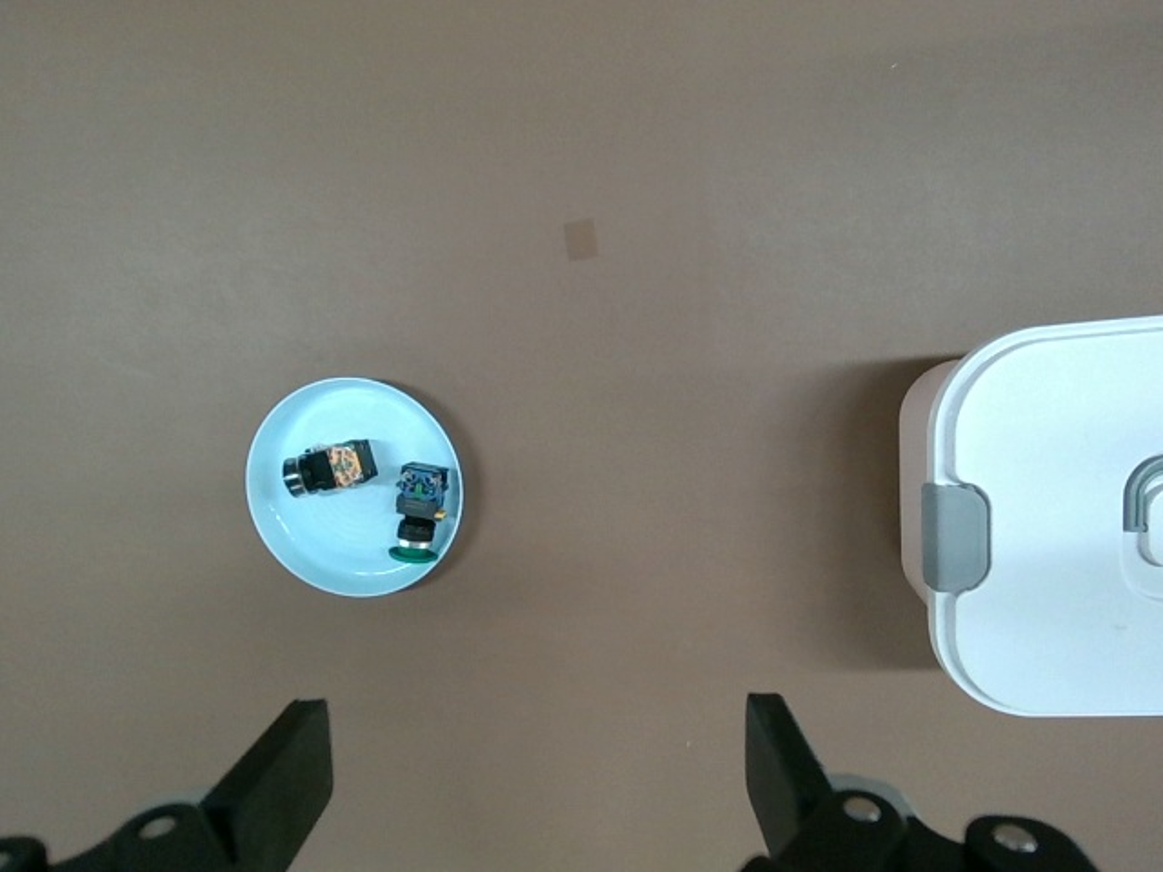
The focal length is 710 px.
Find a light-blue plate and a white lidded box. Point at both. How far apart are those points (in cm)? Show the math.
Light-blue plate: at (308, 544), depth ≈ 60.4 cm
White lidded box: at (1071, 511), depth ≈ 40.4 cm
Offset across the image ≈ 52.2 cm
Depth offset = 60.4 − 40.4 = 20.0 cm
Total distance = √(offset across the image² + depth offset²) = √(52.2² + 20.0²) = 55.9 cm
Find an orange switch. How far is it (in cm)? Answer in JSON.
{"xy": [328, 469], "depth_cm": 57.0}
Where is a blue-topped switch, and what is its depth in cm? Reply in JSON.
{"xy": [420, 504], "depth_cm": 56.5}
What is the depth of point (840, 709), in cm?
59.0
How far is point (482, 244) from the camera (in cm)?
56.1
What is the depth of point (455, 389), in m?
0.58
